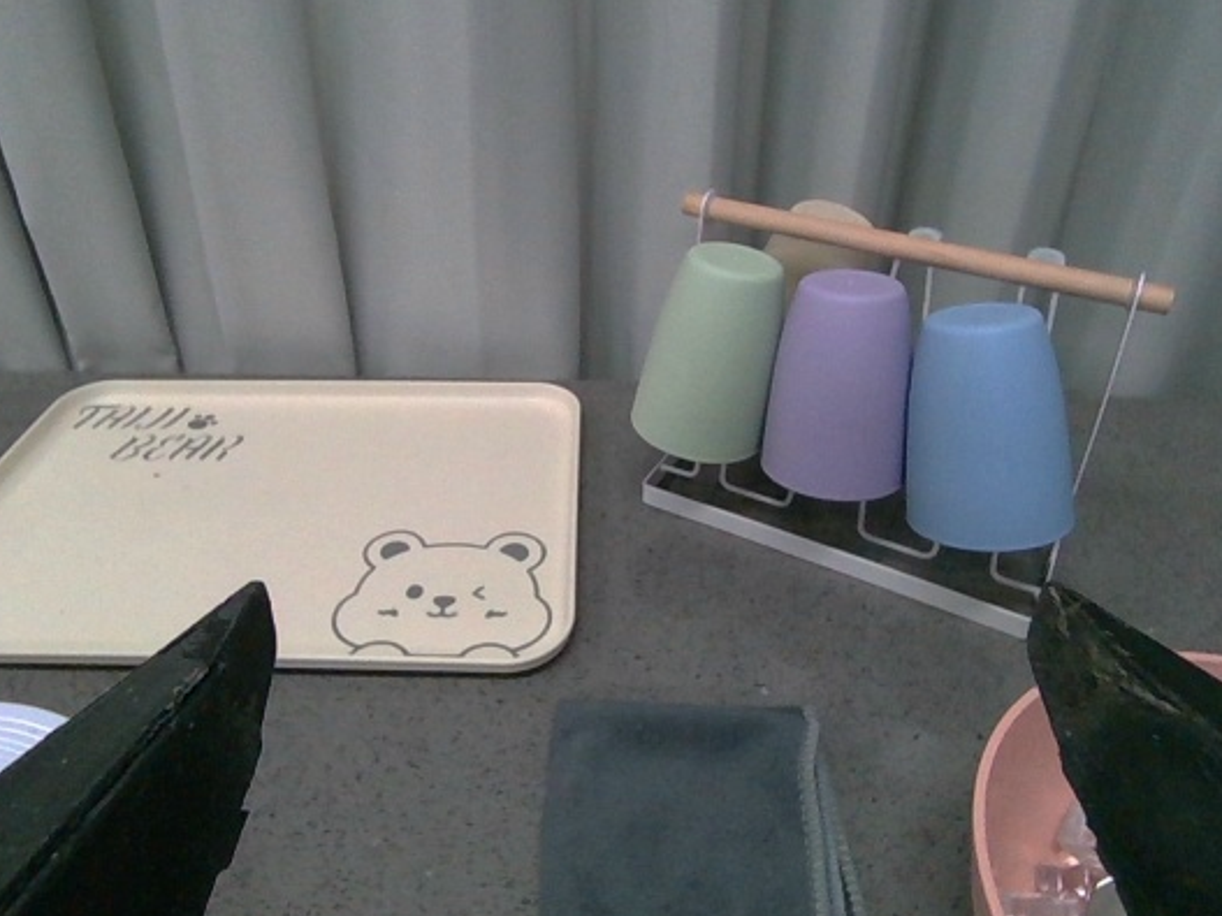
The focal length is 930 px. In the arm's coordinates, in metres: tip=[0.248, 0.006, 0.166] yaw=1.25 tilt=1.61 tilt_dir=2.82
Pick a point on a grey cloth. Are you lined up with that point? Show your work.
Grey cloth: at (687, 819)
Spot straight below the gripper: below the image
Offset right in the image ≈ 0.037 m
Offset up in the image ≈ 0.172 m
Image right, in the arm's axes = (cos(yaw), sin(yaw)) = (cos(1.25), sin(1.25)) = (0.315, 0.949)
Image up, in the arm's axes = (-sin(yaw), cos(yaw)) = (-0.949, 0.315)
Move = offset right × image right + offset up × image up = 0.037 × (0.315, 0.949) + 0.172 × (-0.949, 0.315) = (-0.152, 0.089) m
New position = tip + move = (0.248, 0.006) + (-0.152, 0.089) = (0.096, 0.095) m
Length of the move = √((-0.152)² + 0.089²) = 0.176 m
Lined up (within 0.02 m)? 0.176 ≥ 0.02, so no
